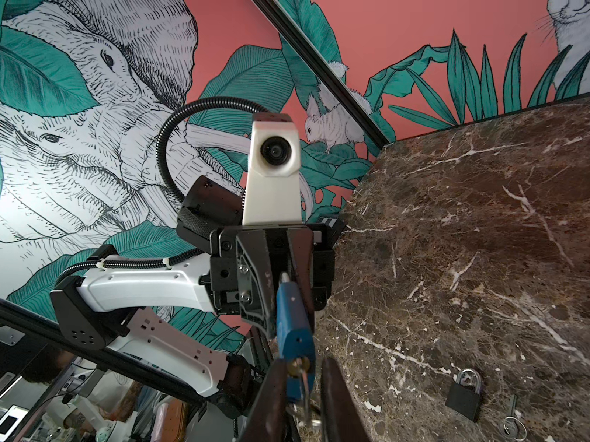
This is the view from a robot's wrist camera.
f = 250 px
How long is the black padlock located at column 462, row 398 please in millimeters? Format: JSON
Answer:
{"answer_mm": 51}
